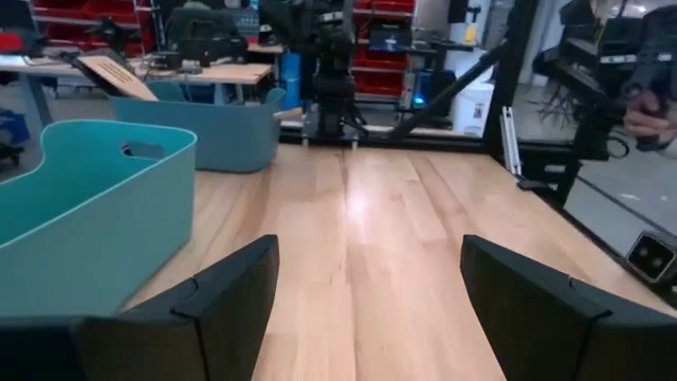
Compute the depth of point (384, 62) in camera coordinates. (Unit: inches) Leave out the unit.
161.8
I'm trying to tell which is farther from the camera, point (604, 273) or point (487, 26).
point (487, 26)
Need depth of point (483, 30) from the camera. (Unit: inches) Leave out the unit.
148.0
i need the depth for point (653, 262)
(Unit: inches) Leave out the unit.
14.7
